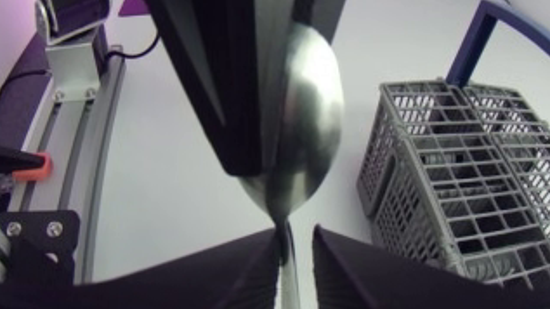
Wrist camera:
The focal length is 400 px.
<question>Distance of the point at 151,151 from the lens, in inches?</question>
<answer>Approximately 16.1 in</answer>
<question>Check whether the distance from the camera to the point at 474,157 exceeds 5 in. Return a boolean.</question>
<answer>True</answer>
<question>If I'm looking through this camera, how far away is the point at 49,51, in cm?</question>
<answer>Approximately 37.7 cm</answer>
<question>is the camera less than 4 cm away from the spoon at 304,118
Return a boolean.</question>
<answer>False</answer>
